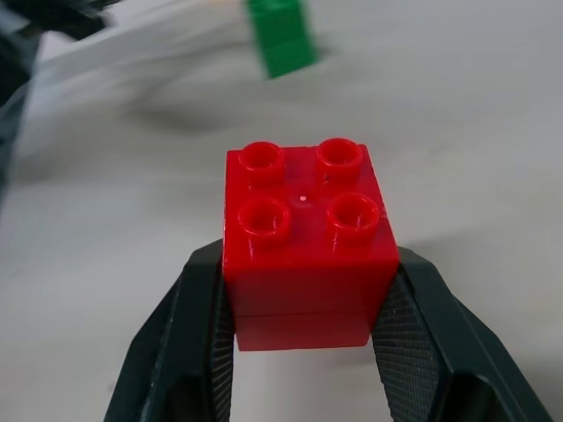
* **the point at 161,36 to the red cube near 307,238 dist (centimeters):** 29
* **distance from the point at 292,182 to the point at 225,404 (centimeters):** 4
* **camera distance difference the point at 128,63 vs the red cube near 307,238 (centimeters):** 22
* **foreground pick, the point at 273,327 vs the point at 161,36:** point at 273,327
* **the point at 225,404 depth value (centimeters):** 7
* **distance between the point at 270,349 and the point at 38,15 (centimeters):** 16
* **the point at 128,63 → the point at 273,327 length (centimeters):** 27
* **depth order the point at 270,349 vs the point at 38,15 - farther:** point at 38,15
